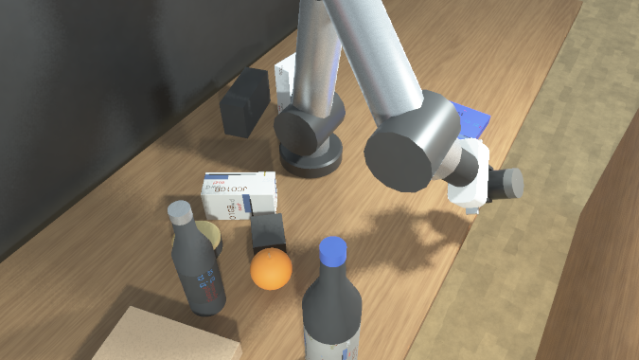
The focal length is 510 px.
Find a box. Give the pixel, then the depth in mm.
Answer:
(268, 232), 916 mm

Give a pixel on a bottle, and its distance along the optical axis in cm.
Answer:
(331, 321), 60.1 cm

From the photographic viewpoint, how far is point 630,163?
1.442 metres

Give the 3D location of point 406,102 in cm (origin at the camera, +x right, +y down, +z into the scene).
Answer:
(11.9, -10.5, 69.0)

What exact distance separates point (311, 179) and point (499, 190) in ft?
1.250

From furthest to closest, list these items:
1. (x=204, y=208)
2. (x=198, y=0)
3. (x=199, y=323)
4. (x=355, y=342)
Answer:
(x=198, y=0) → (x=204, y=208) → (x=199, y=323) → (x=355, y=342)

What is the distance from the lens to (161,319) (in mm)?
788

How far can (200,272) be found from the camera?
747 millimetres

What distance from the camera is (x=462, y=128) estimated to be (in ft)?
3.722

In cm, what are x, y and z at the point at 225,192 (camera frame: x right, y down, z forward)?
(-17.0, 2.3, 93.2)

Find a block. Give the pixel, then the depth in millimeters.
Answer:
(245, 102), 1101 millimeters

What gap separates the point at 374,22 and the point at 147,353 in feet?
1.900

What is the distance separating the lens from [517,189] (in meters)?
0.849

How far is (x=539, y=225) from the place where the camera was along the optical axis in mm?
2095

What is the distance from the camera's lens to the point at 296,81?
932mm

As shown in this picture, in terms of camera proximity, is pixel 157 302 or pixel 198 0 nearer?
pixel 157 302

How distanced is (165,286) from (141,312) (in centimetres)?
8.0

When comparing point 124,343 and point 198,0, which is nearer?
point 124,343

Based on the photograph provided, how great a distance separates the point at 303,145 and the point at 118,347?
47.9cm

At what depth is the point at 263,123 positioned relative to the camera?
1186 mm
